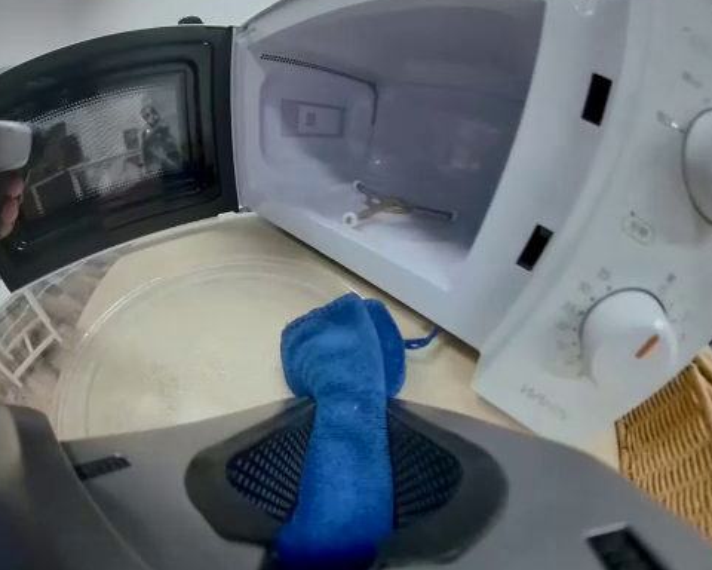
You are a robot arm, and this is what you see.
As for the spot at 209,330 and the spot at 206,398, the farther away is the spot at 209,330.
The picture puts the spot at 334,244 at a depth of 21.1 cm.
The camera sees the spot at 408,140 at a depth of 36.1 cm.
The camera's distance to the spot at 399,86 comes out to 32.0 cm.
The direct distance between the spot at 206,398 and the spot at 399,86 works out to 49.7 cm.
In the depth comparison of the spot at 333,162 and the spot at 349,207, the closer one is the spot at 349,207.
